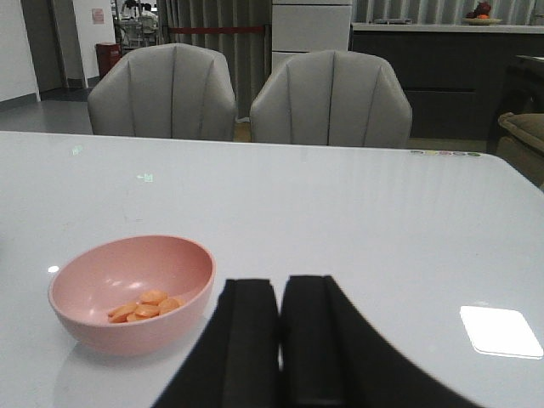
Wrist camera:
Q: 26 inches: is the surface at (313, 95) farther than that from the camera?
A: Yes
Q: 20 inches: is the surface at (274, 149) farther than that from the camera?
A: Yes
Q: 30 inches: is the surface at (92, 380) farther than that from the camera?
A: No
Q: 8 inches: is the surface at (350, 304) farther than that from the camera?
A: No
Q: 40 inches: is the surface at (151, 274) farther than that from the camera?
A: No
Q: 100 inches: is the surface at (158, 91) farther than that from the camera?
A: No
